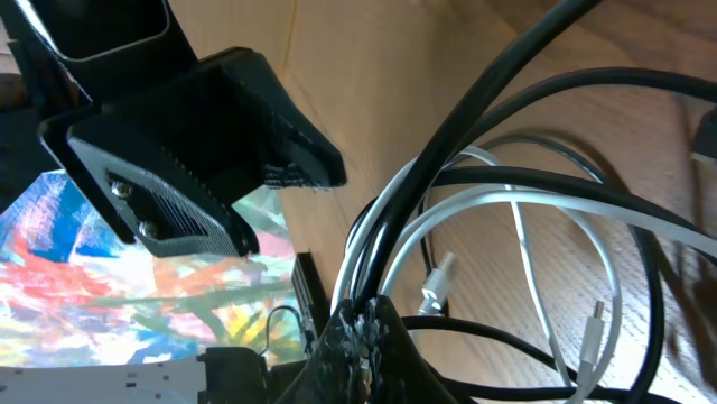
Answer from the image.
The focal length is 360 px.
How much greater is the camera distance to pixel x=68, y=326 than to pixel x=286, y=386? Report lengths in mm. around 576 millimeters
Straight-line distance, pixel x=286, y=386 to pixel x=323, y=62? Report lengths in mm. around 447 millimeters
Do you think pixel x=474, y=275 or pixel x=356, y=194 is closer to the camera? pixel x=474, y=275
Quick sanity check: pixel x=31, y=177 more than 100 millimeters out from the camera? yep
